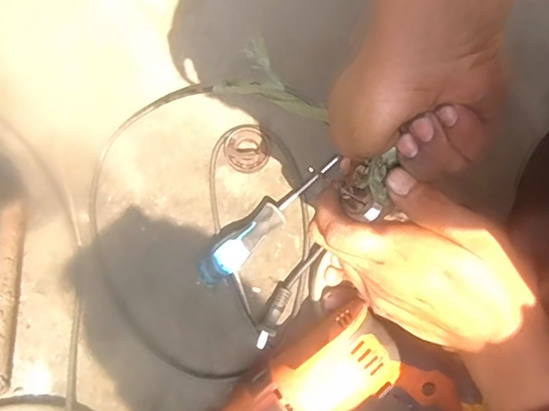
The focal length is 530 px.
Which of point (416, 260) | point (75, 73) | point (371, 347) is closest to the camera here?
point (416, 260)

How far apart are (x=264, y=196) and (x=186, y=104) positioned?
14.5 cm

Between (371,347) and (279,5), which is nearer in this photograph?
(371,347)

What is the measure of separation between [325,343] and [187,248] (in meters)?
0.19

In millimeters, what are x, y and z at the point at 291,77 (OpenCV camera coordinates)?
(21, -158, 654)

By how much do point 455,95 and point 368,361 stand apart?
0.30 meters

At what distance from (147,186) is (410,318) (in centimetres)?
36.9

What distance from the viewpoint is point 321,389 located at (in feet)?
1.61

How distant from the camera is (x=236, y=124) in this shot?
62.4 cm

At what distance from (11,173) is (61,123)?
0.262 feet

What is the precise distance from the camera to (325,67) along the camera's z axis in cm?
65.8

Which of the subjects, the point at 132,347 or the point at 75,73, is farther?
the point at 75,73

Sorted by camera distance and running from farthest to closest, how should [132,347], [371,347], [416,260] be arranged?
[132,347] → [371,347] → [416,260]

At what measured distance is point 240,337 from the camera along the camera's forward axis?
571 millimetres

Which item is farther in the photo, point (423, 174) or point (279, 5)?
point (279, 5)

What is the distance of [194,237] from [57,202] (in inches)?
6.37

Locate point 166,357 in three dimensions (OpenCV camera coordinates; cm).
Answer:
(-11.6, 16.4, 56.8)

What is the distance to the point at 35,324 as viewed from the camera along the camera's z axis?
577 mm

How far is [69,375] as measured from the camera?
1.853ft

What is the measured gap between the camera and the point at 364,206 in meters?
0.31

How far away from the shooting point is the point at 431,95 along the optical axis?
25.9cm

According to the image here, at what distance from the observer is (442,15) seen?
0.765ft

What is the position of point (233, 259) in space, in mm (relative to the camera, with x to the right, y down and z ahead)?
(-44, 57, 556)
